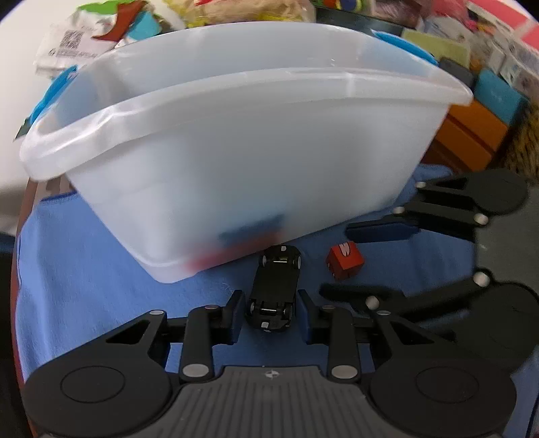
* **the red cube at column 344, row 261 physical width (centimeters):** 2.6
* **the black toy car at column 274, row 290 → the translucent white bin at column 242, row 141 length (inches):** 3.7
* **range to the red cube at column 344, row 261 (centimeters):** 16.9
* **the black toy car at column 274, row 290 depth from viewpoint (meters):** 0.155
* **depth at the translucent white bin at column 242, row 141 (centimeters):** 9.4
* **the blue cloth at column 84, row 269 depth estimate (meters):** 0.173
